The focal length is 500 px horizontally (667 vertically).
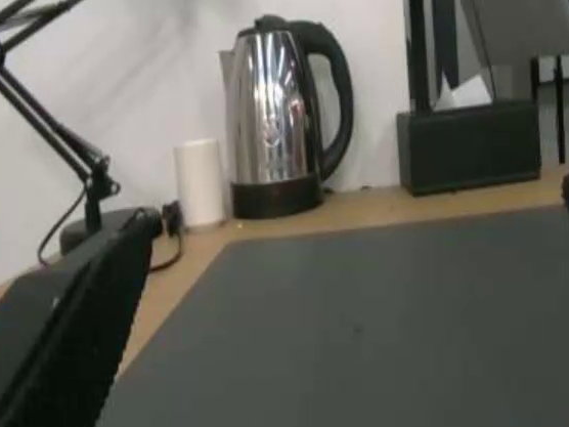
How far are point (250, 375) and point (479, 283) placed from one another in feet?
0.659

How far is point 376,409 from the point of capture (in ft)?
0.842

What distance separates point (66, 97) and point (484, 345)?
863 millimetres

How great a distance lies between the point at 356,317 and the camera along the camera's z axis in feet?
1.207

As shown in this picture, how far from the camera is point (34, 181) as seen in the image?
0.956 metres

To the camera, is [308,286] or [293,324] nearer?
[293,324]

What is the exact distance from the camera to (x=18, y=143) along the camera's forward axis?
951 mm

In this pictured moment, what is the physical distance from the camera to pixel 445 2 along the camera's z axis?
0.927 metres

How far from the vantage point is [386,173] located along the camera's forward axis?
882 millimetres

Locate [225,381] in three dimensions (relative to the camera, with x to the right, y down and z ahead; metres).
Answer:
(-0.034, 0.074, 0.306)

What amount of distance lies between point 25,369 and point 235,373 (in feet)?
0.786

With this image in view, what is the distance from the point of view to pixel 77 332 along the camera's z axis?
90 mm

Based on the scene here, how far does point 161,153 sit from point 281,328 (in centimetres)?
63.2

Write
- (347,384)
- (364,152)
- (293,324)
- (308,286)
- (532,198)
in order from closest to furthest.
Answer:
(347,384)
(293,324)
(308,286)
(532,198)
(364,152)

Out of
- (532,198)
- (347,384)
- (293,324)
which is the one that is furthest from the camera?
(532,198)

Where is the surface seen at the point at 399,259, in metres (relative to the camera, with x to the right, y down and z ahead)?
(0.112, 0.033, 0.481)

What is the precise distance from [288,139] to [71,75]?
0.456m

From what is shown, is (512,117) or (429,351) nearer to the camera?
(429,351)

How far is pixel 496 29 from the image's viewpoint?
196.5cm

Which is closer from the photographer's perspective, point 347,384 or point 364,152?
point 347,384

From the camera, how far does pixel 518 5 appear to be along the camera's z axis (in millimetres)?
1803

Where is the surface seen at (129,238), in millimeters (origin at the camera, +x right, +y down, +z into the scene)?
(-34, 4, 112)

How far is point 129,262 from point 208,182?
0.624 meters
